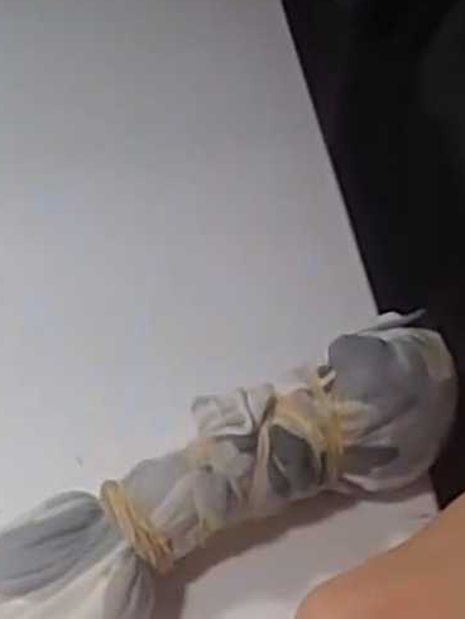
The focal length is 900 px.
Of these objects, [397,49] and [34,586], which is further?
[397,49]

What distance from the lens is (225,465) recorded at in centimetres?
25.1

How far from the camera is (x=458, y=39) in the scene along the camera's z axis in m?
0.94

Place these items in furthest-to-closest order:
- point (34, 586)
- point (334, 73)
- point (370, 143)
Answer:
point (370, 143), point (334, 73), point (34, 586)

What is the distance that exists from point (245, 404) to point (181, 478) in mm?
30

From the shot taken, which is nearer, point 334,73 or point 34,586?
point 34,586

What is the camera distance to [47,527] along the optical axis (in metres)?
0.24

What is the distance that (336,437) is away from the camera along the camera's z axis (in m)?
0.26

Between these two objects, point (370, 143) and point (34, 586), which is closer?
point (34, 586)

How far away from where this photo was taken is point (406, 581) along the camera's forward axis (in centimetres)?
18.3

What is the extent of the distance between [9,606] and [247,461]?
75mm

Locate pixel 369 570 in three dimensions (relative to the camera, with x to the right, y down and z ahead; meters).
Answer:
(0.029, 0.055, 0.193)

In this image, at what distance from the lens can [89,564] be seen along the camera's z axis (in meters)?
0.24

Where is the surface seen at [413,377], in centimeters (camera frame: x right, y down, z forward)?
(5.2, 2.0, 26.7)

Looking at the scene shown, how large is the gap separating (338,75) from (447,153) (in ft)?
0.63

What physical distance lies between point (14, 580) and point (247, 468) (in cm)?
7.0

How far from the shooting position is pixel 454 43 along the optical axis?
0.95 m

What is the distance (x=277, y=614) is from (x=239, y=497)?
0.04 meters

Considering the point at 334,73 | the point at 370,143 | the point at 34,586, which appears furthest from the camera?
the point at 370,143

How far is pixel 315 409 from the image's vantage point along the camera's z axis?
266 millimetres

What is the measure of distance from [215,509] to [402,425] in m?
0.06

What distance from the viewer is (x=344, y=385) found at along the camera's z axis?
263 millimetres

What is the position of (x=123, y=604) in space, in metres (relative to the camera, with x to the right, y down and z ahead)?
(-0.029, 0.079, 0.237)
